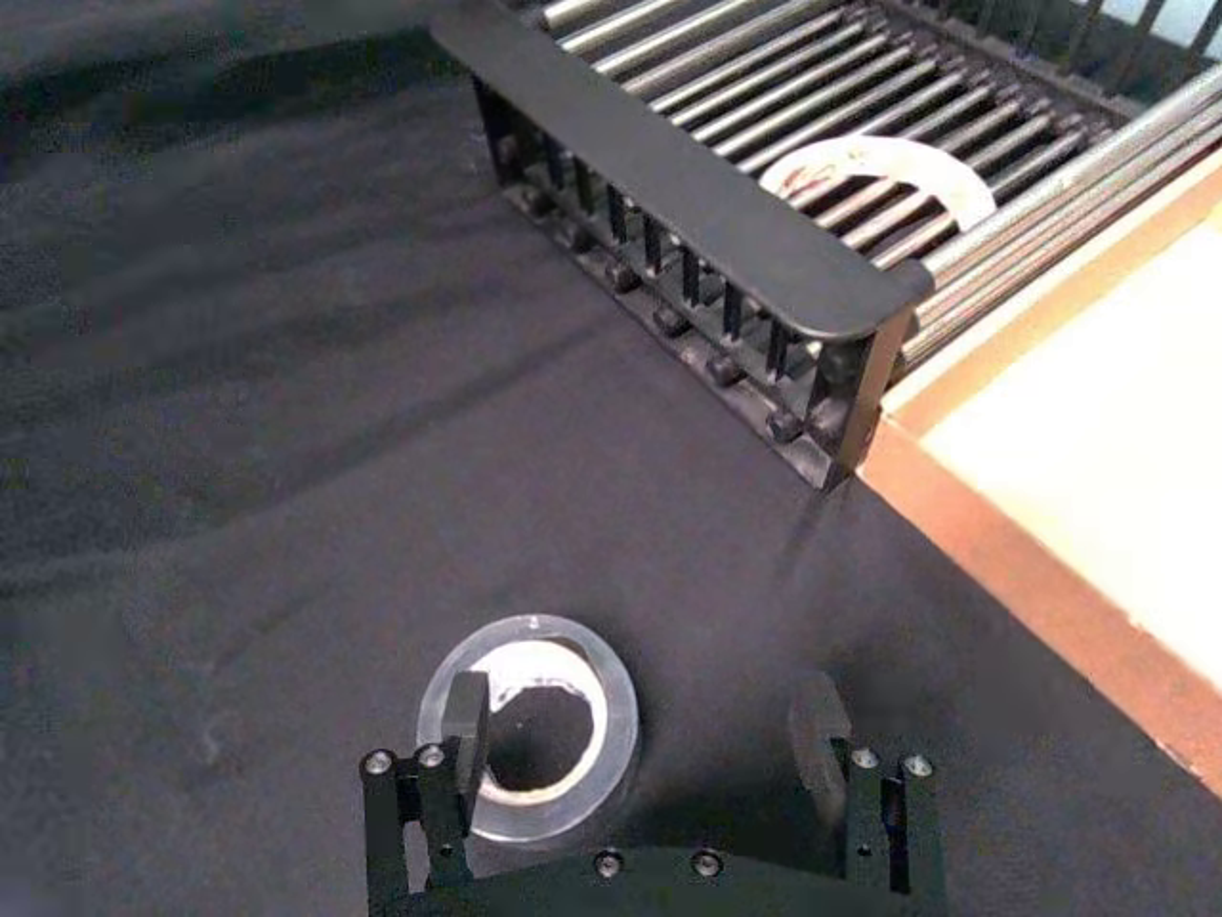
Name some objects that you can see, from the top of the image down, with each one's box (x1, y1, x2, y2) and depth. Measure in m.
black dish rack: [433, 0, 1222, 487], 0.232 m
white ring: [760, 136, 997, 231], 0.310 m
clear tape roll: [416, 615, 640, 846], 0.224 m

